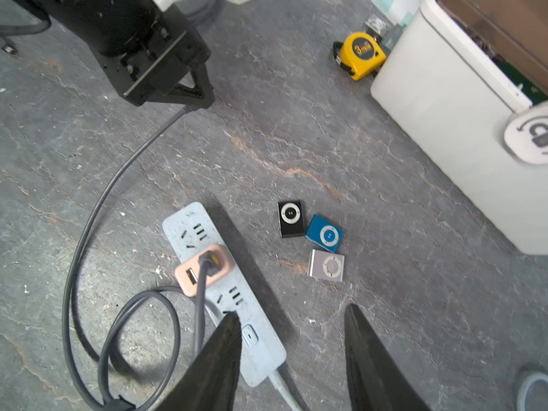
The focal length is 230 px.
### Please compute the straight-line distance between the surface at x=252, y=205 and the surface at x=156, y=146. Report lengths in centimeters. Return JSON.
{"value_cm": 13.3}

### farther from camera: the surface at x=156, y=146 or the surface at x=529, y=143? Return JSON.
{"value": "surface at x=156, y=146"}

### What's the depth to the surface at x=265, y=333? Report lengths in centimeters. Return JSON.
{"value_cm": 22.9}

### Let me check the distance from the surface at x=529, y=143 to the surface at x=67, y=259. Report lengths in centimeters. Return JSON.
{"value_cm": 46.0}

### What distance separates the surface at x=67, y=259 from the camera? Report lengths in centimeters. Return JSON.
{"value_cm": 25.3}

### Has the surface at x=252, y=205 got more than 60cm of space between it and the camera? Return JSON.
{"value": false}

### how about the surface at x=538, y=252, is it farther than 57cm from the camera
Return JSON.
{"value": false}

